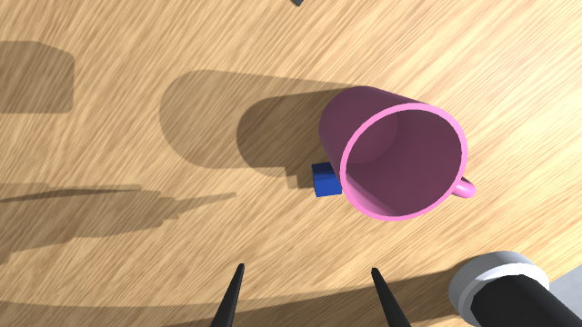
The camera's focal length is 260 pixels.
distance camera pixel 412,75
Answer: 19.4 centimeters
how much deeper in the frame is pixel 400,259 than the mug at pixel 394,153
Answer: 6.1 centimeters
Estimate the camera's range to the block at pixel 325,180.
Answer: 20.6 centimeters
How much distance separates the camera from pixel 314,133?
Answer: 20.9 centimeters
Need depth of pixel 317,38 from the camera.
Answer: 18.3 centimeters
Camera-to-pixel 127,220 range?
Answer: 23.4 centimeters
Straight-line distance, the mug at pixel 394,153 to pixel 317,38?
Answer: 10.2 centimeters
